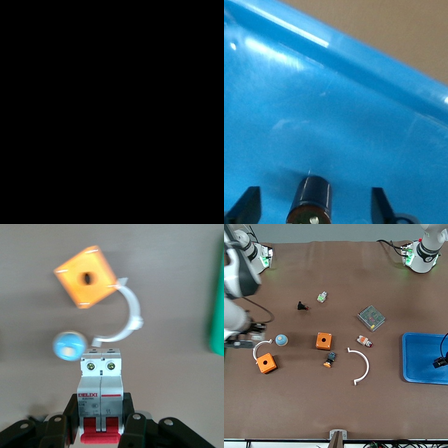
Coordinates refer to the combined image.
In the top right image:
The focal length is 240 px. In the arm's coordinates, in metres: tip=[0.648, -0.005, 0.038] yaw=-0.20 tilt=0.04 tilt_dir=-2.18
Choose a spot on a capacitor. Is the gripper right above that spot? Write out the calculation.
Capacitor: at (310, 210)
Going straight down, the gripper lands at: (315, 204)
Offset right in the image: about -0.003 m
Offset up in the image: about -0.002 m
Image right, in the arm's axes = (cos(yaw), sin(yaw)) = (cos(-0.20), sin(-0.20)) = (0.980, -0.199)
Image up, in the arm's axes = (-sin(yaw), cos(yaw)) = (0.199, 0.980)
Move = offset right * image right + offset up * image up = -0.003 * (0.980, -0.199) + (-0.002) * (0.199, 0.980) = (-0.003, -0.001) m
Target = tip + move = (0.648, -0.005) + (-0.003, -0.001) = (0.645, -0.006) m
Distance to move = sqrt((-0.003)^2 + (-0.001)^2) = 0.003 m
Lined up (within 0.02 m)? 0.003 < 0.02, so yes
